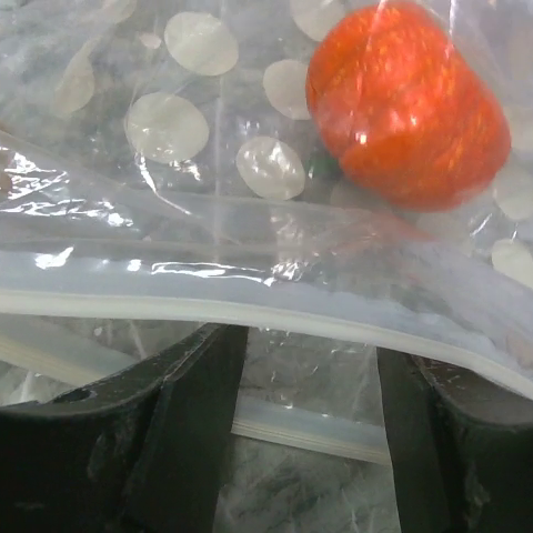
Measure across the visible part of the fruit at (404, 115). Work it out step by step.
Real size ≈ 7.1 cm
Edge pixels: (338, 25), (466, 198)
Size in the image = √((466 − 338)² + (198 − 25)²) = 215 px
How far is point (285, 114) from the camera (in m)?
0.18
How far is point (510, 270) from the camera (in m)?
0.22
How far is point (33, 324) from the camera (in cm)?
12.7
